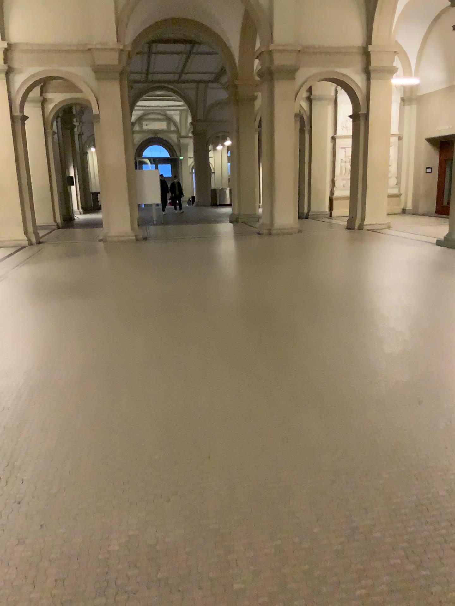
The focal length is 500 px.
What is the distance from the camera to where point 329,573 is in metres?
1.92

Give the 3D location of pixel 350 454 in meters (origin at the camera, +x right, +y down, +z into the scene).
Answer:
(0.68, 0.86, 2.75)

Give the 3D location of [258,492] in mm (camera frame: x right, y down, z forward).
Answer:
(154, 949, 2434)

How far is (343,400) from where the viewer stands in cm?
343

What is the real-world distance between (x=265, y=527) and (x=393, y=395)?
5.43 ft

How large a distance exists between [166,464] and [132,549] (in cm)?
64

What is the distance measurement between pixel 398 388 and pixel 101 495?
219 cm

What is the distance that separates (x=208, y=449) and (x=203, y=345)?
1897mm

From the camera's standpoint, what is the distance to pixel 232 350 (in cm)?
454

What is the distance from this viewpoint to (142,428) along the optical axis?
3094 mm

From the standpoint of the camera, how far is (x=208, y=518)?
226 centimetres

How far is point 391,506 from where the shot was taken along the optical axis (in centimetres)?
231

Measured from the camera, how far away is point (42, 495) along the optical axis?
8.10 feet

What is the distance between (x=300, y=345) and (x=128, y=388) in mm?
1667

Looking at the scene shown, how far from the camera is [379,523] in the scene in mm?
2205

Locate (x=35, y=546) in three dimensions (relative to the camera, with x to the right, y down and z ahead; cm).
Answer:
(-81, 106, 212)

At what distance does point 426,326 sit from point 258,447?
2851 mm

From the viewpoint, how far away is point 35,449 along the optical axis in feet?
9.47
